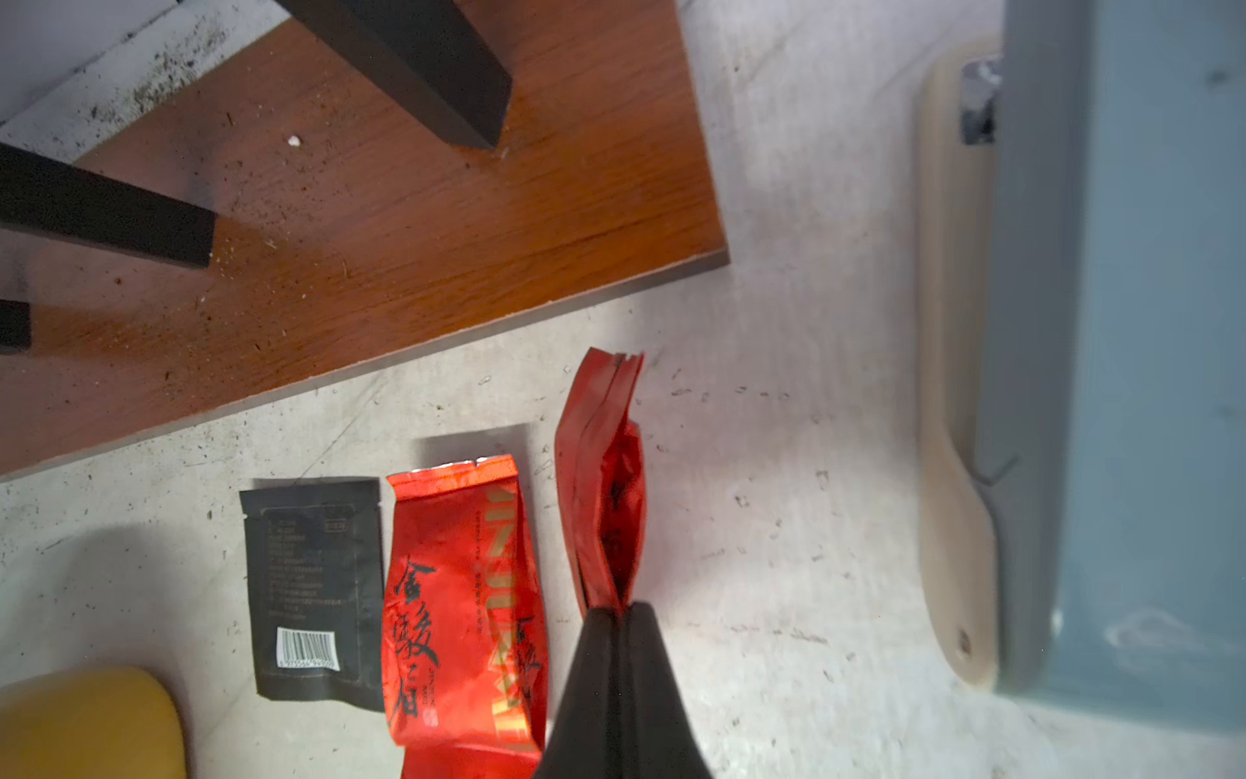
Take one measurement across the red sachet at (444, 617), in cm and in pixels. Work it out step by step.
Actual size ≈ 5.8 cm
Opposite edges: (383, 617), (543, 617)
Size in pixels = 543 - 383 = 160 px
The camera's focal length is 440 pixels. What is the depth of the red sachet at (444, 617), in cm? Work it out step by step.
Depth = focal length × actual size / size in pixels = 440 × 5.8 / 160 = 15.9 cm
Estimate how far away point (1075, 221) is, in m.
0.072
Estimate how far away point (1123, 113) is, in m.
0.067
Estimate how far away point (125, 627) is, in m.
0.237
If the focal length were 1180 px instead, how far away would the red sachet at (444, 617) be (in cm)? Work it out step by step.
Depth = focal length × actual size / size in pixels = 1180 × 5.8 / 160 = 42.8 cm
